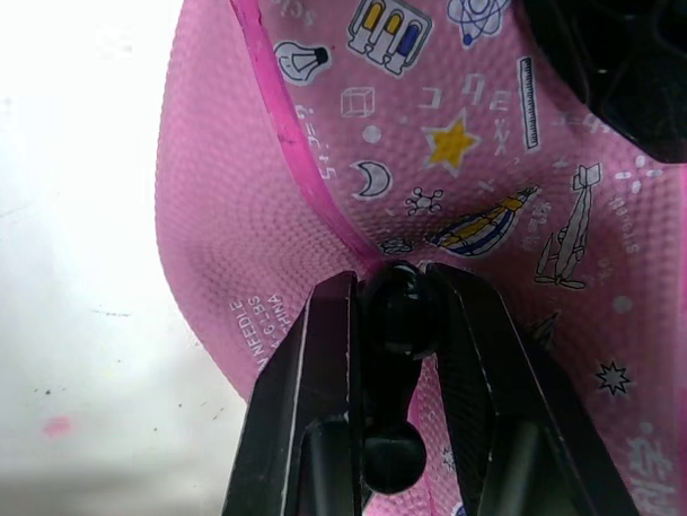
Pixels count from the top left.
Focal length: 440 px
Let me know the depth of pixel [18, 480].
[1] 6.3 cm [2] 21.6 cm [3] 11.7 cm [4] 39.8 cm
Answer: 3
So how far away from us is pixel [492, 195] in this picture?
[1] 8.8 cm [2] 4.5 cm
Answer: 1
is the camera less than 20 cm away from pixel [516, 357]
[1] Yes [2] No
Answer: 1
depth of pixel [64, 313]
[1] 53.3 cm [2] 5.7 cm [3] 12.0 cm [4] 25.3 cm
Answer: 3
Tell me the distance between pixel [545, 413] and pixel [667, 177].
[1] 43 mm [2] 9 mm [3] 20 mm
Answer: 1
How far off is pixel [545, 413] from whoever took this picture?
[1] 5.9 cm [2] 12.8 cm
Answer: 1
